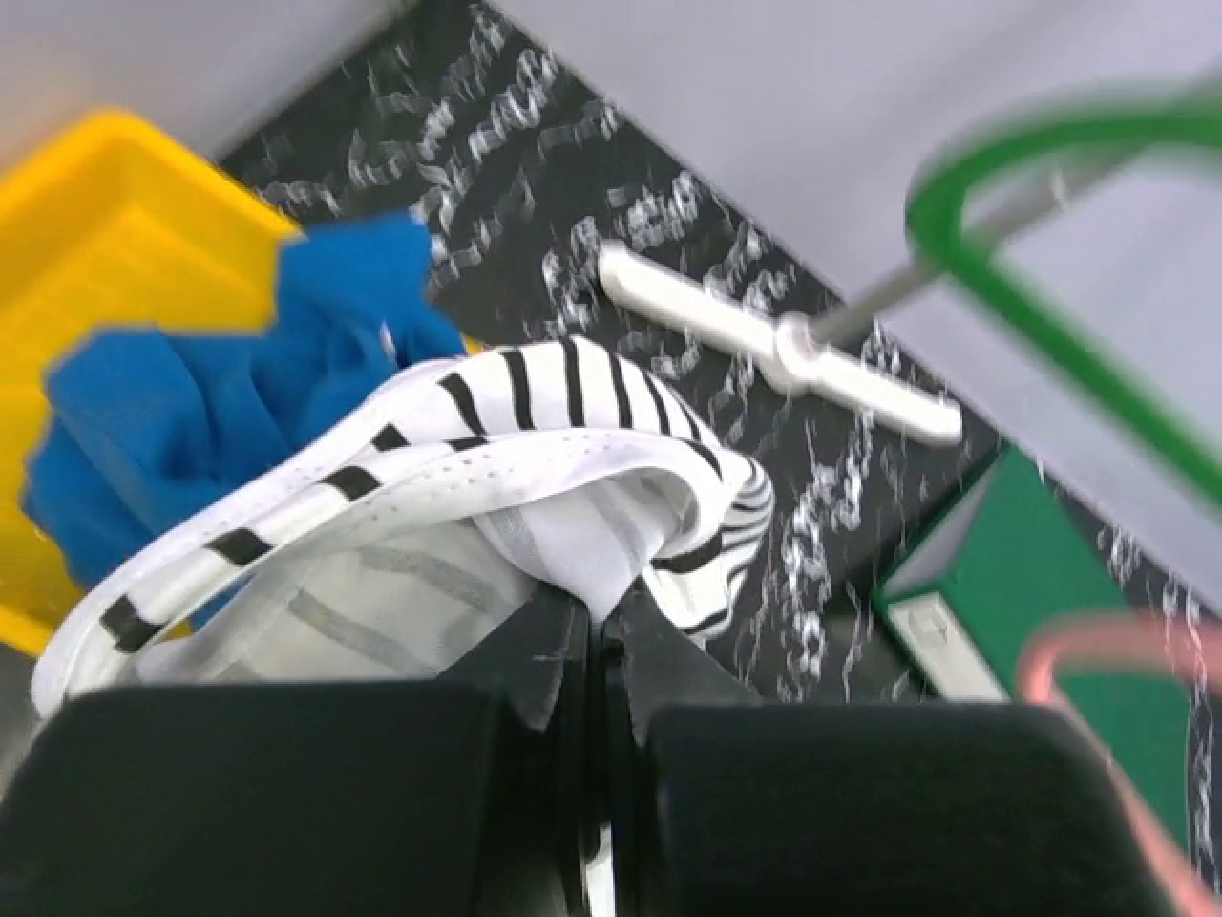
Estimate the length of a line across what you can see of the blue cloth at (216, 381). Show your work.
Physical size ≈ 24.1 cm
Edge pixels: (24, 504), (428, 248)
Size in the image = √((428 − 24)² + (504 − 248)²) = 478 px
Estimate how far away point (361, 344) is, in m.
0.378
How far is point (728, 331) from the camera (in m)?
0.598
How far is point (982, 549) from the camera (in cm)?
58.6
